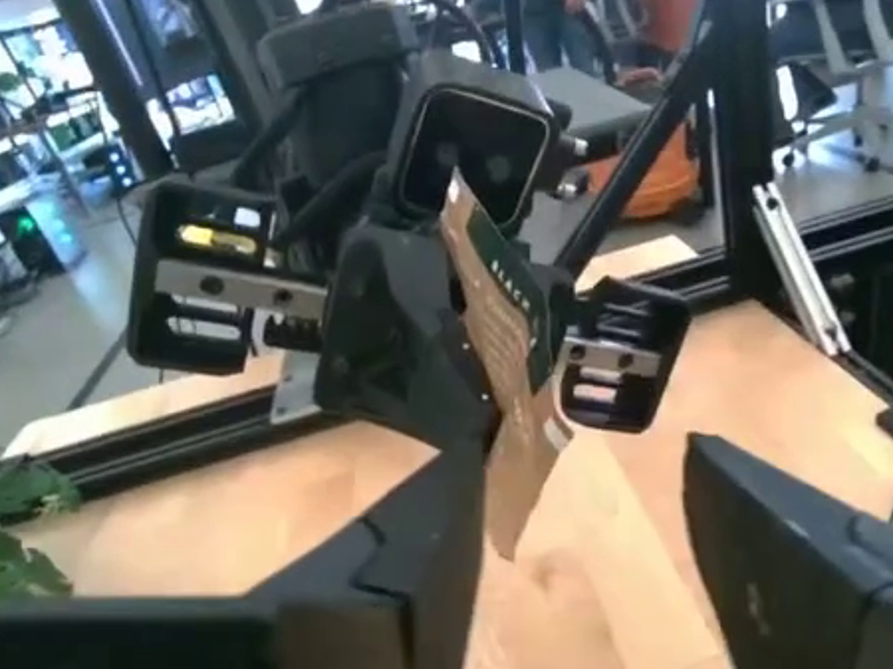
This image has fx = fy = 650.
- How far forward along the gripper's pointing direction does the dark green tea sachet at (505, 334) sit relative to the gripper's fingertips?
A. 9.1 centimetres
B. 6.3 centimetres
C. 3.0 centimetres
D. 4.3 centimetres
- C. 3.0 centimetres
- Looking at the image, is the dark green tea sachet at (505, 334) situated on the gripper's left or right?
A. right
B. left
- B. left
